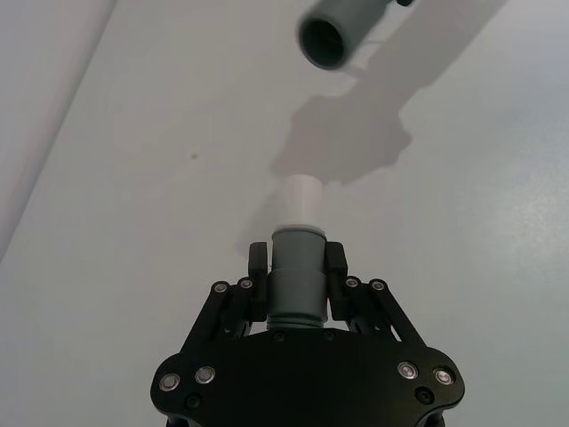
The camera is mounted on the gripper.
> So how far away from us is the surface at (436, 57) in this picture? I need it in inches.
12.7 inches
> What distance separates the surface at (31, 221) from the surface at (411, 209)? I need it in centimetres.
30.6 centimetres
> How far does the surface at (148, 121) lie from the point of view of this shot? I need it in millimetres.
340 millimetres
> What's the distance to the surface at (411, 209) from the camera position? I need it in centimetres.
25.9 centimetres
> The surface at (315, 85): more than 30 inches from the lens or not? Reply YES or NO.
NO
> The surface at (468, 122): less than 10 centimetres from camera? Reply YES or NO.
NO
